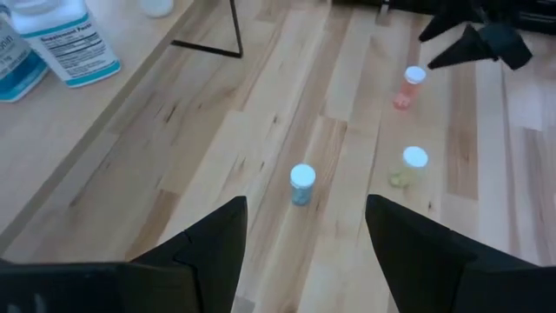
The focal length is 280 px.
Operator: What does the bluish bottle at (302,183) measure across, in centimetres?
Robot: It's about 2.5 cm across.
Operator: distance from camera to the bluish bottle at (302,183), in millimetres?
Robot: Around 296 mm.
